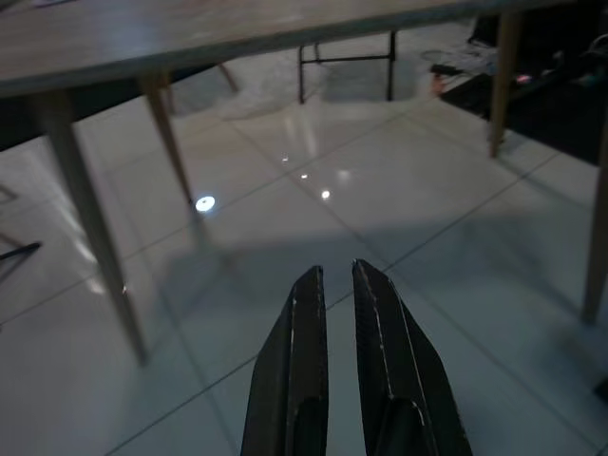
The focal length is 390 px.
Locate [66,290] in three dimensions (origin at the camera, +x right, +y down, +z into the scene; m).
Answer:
(-0.656, 0.174, 1.051)

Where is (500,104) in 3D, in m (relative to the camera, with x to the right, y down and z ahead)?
(0.505, -0.318, 1.008)

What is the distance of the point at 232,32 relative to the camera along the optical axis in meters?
0.450

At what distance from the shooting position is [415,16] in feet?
1.366

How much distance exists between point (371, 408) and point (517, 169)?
1233mm

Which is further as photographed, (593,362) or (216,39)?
(593,362)

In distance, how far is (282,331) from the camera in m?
0.081

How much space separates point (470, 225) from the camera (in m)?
1.006

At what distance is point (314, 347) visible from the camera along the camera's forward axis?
2.87 inches

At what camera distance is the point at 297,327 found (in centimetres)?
7.8

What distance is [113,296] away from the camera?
2.453 ft

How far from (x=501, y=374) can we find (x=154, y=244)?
93.7cm

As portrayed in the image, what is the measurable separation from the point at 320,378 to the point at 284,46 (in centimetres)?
44.4

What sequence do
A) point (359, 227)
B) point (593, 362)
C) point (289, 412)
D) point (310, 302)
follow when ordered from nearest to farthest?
1. point (289, 412)
2. point (310, 302)
3. point (593, 362)
4. point (359, 227)

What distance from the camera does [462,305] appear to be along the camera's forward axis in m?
0.858

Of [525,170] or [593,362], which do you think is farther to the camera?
[525,170]

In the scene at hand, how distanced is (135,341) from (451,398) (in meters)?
0.891

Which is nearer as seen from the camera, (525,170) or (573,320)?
(573,320)

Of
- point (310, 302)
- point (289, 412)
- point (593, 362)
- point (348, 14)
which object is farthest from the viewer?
point (593, 362)

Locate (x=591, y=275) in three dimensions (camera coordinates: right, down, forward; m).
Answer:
(0.553, 0.096, 0.750)

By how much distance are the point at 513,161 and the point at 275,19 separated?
0.957m

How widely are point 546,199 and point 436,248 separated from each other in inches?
13.64

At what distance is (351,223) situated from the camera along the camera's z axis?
107.5cm
